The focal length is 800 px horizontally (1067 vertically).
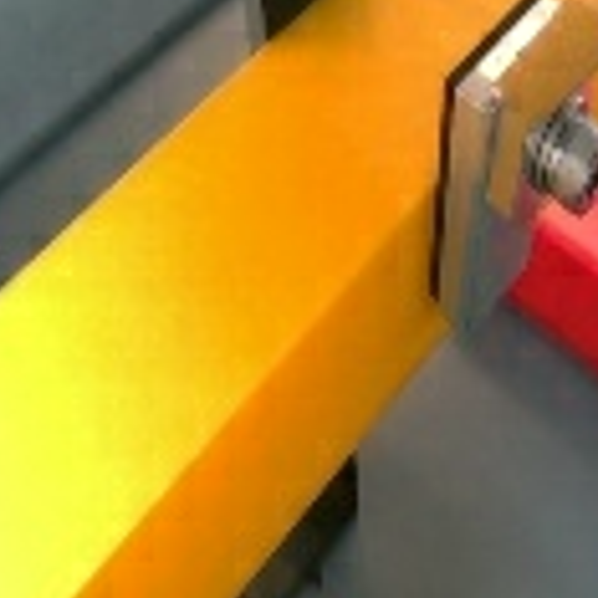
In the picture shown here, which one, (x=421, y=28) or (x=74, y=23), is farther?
(x=74, y=23)

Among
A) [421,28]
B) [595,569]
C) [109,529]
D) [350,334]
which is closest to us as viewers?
[109,529]

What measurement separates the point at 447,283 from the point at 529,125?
33mm

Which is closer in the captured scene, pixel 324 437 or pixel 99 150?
pixel 324 437

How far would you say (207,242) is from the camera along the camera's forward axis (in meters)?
0.132

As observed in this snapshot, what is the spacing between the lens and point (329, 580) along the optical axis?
0.348 metres

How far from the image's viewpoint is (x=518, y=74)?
0.118m

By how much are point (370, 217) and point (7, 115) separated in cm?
40.4

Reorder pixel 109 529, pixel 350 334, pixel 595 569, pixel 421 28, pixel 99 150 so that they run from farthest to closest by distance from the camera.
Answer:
pixel 99 150 → pixel 595 569 → pixel 421 28 → pixel 350 334 → pixel 109 529

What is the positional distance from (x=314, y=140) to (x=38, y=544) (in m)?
0.068

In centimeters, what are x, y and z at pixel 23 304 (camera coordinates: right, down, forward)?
(-4.3, 0.1, 12.7)

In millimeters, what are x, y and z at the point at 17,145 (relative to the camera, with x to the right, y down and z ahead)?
(-167, -68, 489)

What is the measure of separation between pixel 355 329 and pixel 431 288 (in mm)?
23

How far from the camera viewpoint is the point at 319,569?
351 mm

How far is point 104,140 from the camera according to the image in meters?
0.495

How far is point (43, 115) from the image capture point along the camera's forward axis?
49.5 centimetres

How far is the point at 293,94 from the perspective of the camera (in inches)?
5.84

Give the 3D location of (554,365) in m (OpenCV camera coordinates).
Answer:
(0.127, 0.025, 0.389)

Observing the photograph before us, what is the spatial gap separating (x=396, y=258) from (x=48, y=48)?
0.413 m

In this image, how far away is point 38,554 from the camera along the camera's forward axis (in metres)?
0.109

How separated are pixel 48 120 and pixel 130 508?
41.9 centimetres

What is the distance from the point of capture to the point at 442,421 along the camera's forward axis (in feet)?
1.247
